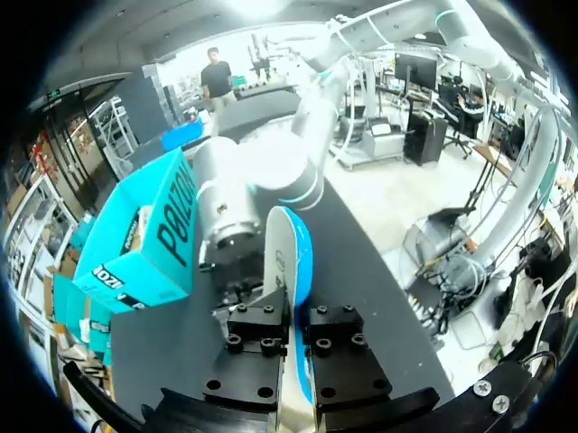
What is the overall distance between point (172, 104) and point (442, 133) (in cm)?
276.8

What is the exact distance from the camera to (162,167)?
0.482 metres

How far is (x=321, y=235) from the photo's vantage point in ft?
1.250

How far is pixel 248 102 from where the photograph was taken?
1467 millimetres

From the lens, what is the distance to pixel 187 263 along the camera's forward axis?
344 mm

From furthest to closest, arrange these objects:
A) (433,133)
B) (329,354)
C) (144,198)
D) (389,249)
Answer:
(433,133), (389,249), (144,198), (329,354)

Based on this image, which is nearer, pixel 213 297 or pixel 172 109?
pixel 213 297

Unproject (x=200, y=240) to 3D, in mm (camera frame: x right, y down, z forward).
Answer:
(-219, 43, 404)

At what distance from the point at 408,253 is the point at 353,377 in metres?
1.073

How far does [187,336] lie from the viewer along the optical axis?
25.5 centimetres

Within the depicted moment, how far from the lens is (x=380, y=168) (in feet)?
5.756

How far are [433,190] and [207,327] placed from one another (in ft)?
6.526

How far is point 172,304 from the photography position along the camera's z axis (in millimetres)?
298

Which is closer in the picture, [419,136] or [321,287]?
[321,287]

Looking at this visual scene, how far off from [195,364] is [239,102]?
1.978 meters

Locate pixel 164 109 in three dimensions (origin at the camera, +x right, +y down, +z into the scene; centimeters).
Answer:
(-108.8, -94.1, 111.7)

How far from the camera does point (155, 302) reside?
293 millimetres

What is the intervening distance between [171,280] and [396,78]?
2318mm

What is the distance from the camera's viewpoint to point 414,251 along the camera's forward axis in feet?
2.845

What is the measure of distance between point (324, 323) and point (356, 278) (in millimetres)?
260

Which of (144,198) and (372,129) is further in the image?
(372,129)

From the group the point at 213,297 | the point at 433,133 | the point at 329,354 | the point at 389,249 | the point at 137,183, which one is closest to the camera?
the point at 329,354

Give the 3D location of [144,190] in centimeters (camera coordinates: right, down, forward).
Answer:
(-51.7, -10.6, 50.0)
